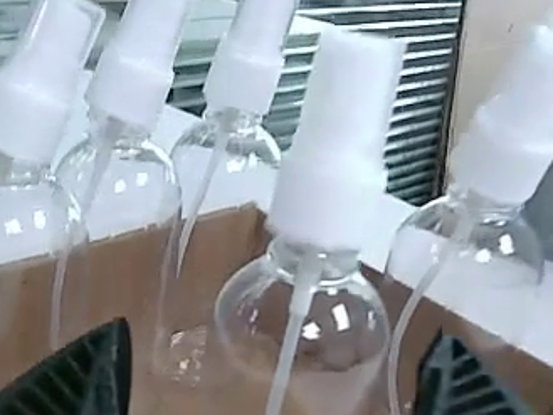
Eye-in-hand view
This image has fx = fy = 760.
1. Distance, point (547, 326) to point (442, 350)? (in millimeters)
about 280 millimeters
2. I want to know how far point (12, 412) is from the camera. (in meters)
about 0.101 meters
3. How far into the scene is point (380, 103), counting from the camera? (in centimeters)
about 14.8 centimeters
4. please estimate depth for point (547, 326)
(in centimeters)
about 37.9 centimeters
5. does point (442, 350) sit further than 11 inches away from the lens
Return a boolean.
false
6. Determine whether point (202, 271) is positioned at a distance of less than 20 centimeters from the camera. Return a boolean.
false
